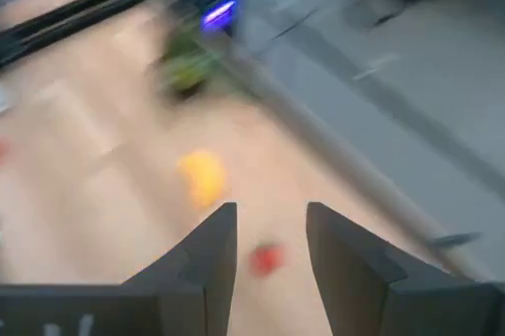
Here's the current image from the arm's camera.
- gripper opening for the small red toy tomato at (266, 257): 4.7 cm.
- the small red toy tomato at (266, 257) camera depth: 48.4 cm.
